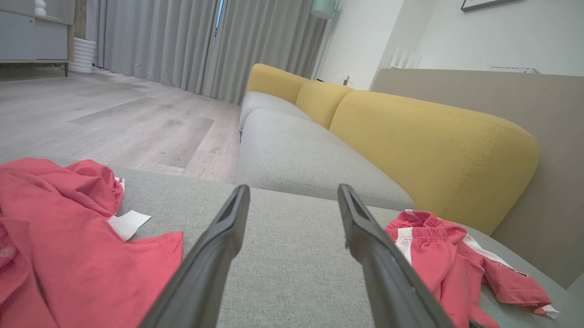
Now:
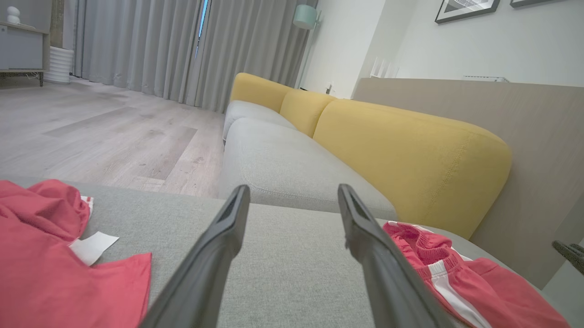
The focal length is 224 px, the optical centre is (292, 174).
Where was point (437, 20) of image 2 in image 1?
[463, 8]
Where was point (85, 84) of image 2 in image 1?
[107, 75]
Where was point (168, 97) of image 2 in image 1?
[185, 88]
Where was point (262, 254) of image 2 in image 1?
[286, 238]
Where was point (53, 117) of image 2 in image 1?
[78, 106]
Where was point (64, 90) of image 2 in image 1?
[87, 81]
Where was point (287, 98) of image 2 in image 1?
[303, 89]
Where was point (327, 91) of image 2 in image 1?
[345, 82]
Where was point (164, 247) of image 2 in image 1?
[193, 227]
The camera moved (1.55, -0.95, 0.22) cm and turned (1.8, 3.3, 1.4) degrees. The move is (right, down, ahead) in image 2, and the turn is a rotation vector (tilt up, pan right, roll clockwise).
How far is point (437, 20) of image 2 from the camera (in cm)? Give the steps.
In image 1: (463, 8)
Lens distortion: too large to triangulate
Depth by eye ≈ 147.3 cm
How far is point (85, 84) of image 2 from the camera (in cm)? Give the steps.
In image 1: (107, 75)
Lens distortion: too large to triangulate
Depth by eye ≈ 247.4 cm
